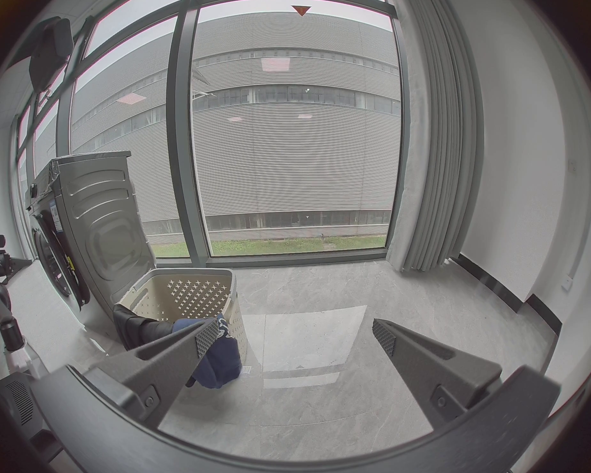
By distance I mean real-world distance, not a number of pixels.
measured distance the point at (332,359) to the point at (357,367) - 4.1 in
the point at (361,169) vs the point at (192,301) nearer camera - The point at (192,301)
camera depth of the point at (332,359) - 22.1 in
Euclidean distance the point at (370,126) to the point at (192,301) - 55.4 in
farther item, the point at (362,189) vs the point at (195,313) - The point at (362,189)
the point at (362,189) / the point at (361,169) distance - 5.3 in
